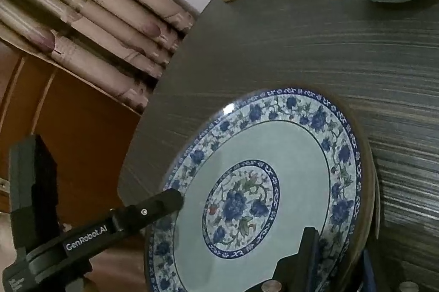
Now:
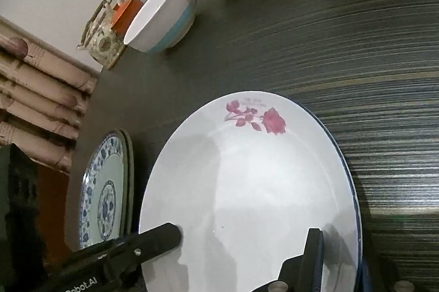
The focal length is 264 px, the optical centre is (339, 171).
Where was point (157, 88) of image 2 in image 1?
[380, 52]
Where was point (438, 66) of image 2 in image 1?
out of view
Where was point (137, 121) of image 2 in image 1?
[331, 86]
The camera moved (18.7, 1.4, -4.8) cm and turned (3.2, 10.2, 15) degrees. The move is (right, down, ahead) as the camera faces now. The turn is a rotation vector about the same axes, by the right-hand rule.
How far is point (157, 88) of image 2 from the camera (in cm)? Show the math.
Match in image 1: (380, 52)
Lens distortion: too large to triangulate
Depth ≈ 24.3 cm
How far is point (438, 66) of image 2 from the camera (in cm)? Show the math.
Match in image 1: out of view, so can't triangulate
Depth ≈ 13.6 cm
